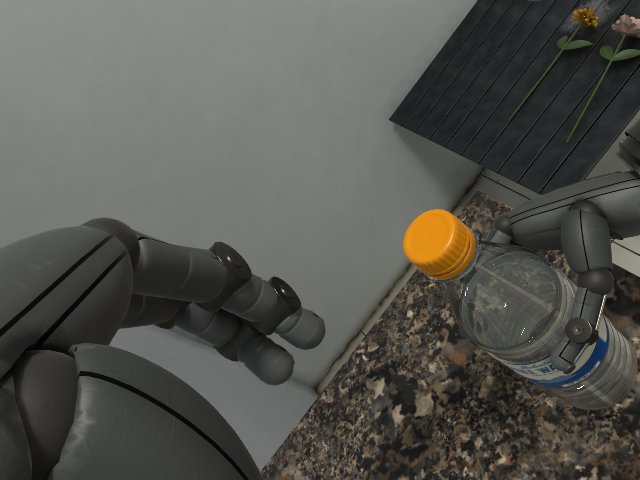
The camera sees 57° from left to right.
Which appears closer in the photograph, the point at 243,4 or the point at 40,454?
the point at 40,454

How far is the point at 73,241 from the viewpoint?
0.332ft

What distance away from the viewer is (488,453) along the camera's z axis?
0.46 metres

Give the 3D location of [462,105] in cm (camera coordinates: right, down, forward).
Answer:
(32.4, -30.6, 135.2)

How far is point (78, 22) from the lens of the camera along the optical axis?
1114 millimetres

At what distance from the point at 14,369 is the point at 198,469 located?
2.6 centimetres

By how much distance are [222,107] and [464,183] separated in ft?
2.64

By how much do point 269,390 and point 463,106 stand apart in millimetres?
885

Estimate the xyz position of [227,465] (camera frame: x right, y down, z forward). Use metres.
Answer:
(-0.013, 0.031, 0.082)

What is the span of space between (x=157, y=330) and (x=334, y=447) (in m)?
0.99

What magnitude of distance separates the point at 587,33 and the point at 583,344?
3.523ft

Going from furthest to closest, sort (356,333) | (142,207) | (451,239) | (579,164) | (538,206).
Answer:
(356,333), (142,207), (579,164), (538,206), (451,239)

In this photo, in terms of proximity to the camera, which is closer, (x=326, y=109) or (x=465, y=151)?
(x=465, y=151)

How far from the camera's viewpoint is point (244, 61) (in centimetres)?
129.7

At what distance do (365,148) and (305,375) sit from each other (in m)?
0.72

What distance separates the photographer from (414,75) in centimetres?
152.3

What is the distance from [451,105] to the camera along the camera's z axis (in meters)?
1.38

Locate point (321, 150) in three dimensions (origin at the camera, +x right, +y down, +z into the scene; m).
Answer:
(0.004, -0.225, 1.490)

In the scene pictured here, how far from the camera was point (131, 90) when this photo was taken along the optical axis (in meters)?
1.21

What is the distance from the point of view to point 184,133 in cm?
130.4

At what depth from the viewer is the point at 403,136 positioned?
5.224 ft

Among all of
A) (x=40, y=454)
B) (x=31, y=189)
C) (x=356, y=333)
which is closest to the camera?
(x=40, y=454)

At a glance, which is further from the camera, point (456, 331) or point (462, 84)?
point (462, 84)
